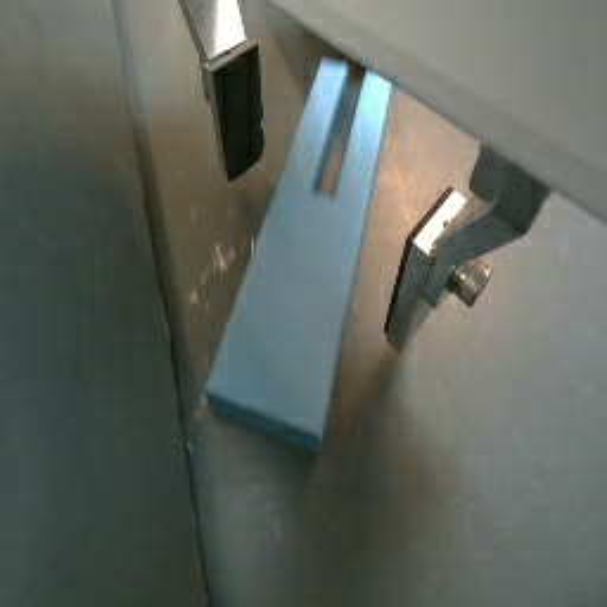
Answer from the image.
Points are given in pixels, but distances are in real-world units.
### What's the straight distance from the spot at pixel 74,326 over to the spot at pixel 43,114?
7.4 cm.

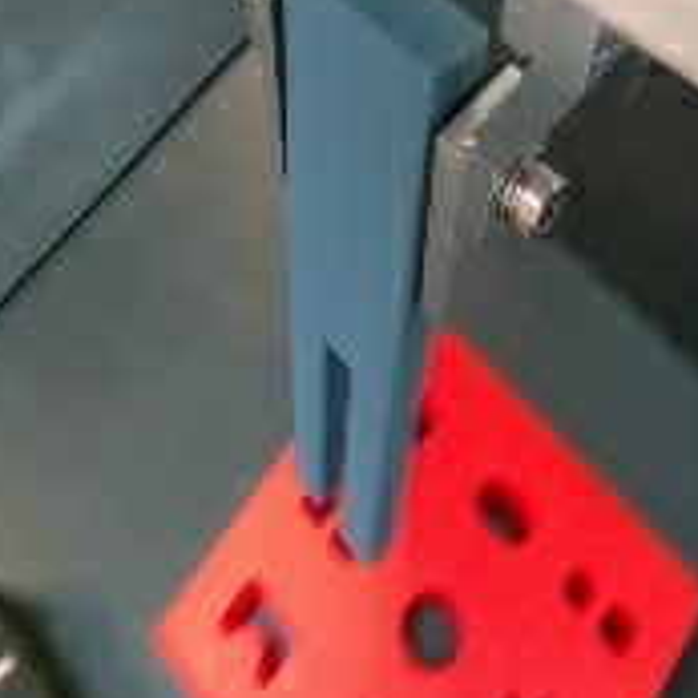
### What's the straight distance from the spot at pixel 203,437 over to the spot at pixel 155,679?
12.8 cm.

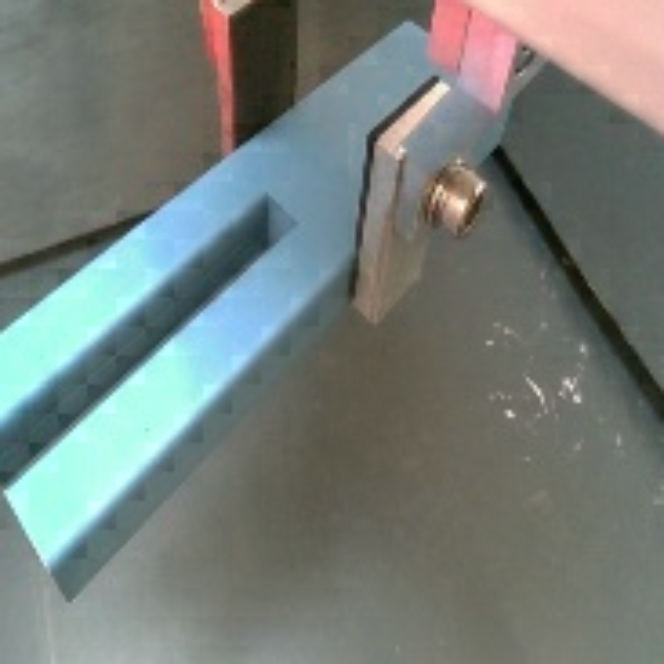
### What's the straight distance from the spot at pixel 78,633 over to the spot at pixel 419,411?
14.9 cm.

